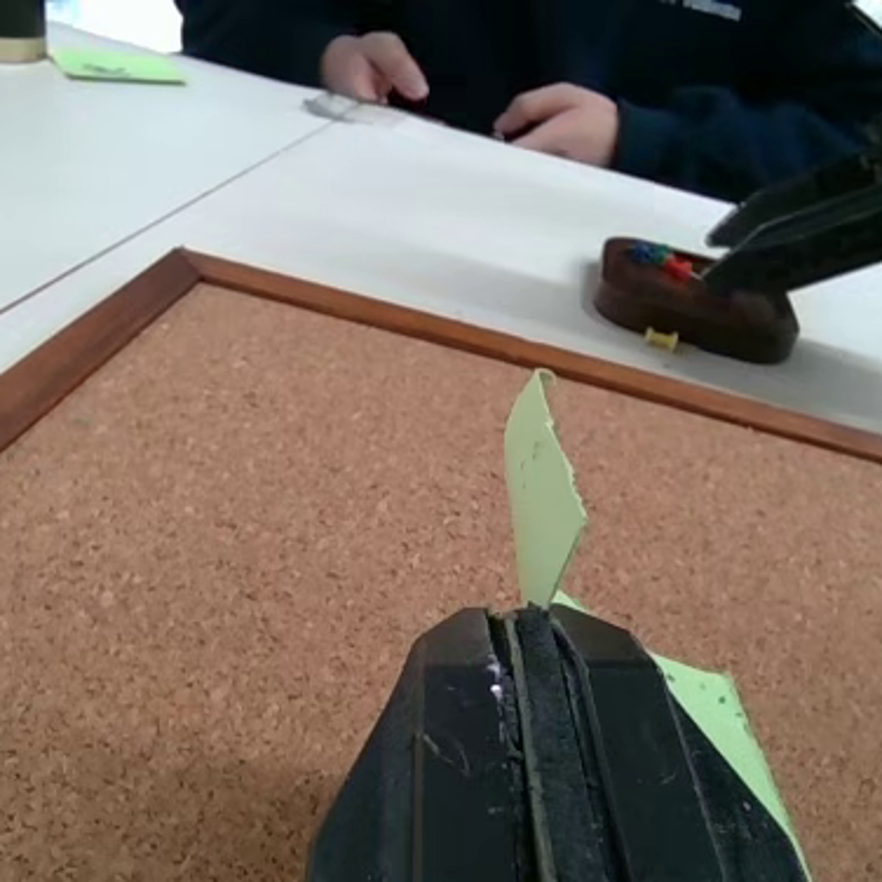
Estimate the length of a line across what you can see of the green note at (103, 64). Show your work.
True size ≈ 7.8 cm
Endpoints: (54, 61), (178, 69)
Apparent size = √((178 − 54)² + (69 − 61)²) = 124 px
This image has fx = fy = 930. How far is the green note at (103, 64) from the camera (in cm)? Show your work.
Distance = focal length × true size / apparent size = 930 × 7.8 / 124 = 58.5 cm
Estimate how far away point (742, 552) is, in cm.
24.8
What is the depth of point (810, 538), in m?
0.26
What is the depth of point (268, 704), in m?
0.17
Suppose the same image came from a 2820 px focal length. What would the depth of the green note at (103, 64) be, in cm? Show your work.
Distance = focal length × true size / apparent size = 2820 × 7.8 / 124 = 177.4 cm
